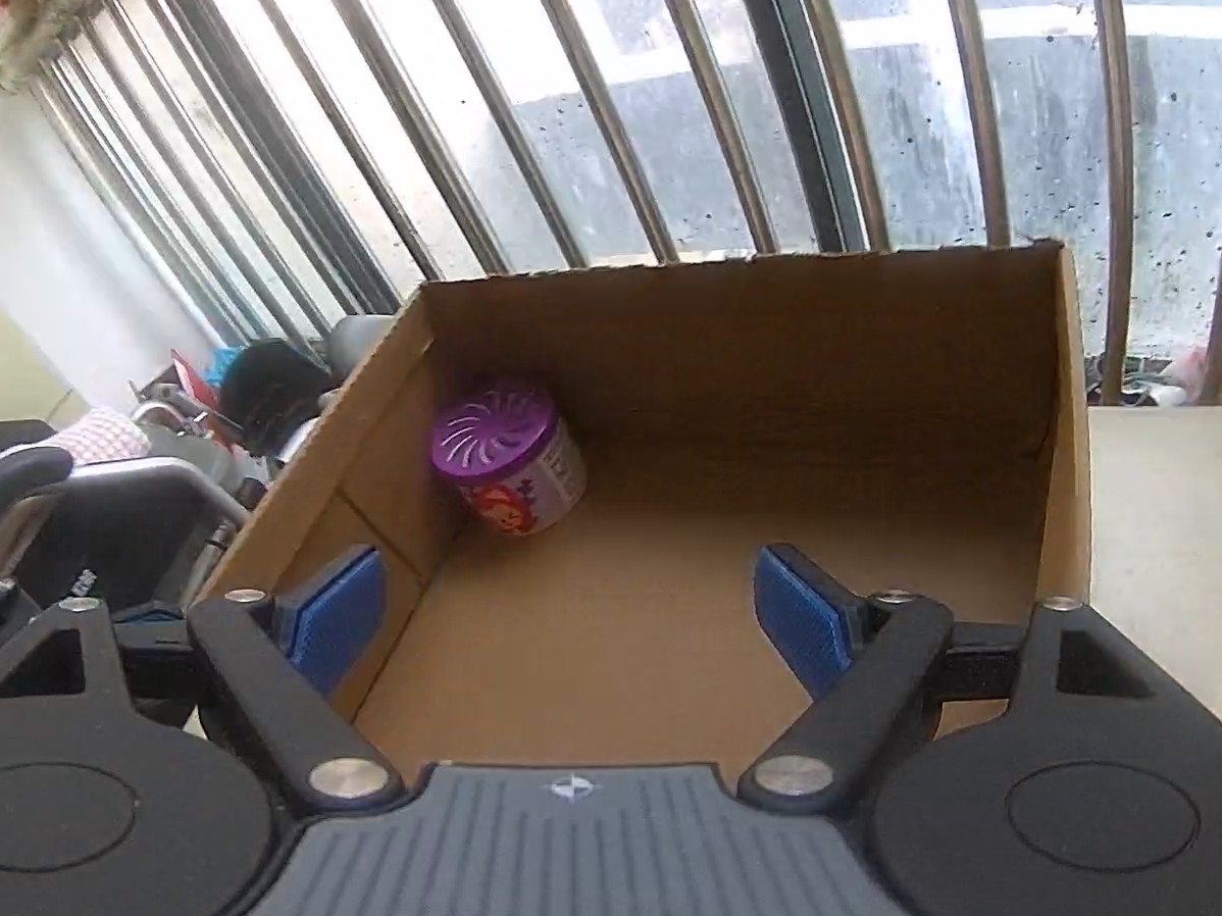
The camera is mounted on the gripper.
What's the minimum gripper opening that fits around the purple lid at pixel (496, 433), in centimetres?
6.0 centimeters
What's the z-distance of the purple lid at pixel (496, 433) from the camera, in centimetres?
33.3 centimeters
